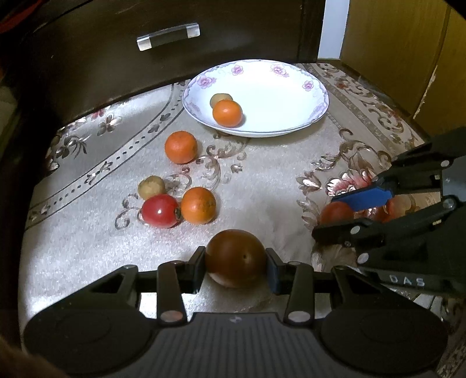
the dark brown fruit at <235, 257> vs the plate at <291, 116>, which is further away
The plate

Would you mind estimating how wide the dark brown fruit at <235, 257> is?
37 millimetres

What distance separates the plate at <291, 116> from the cloth at <262, 186>?
108 millimetres

How far away does the cloth at <262, 186> sit from the point where this was shot?
203 millimetres

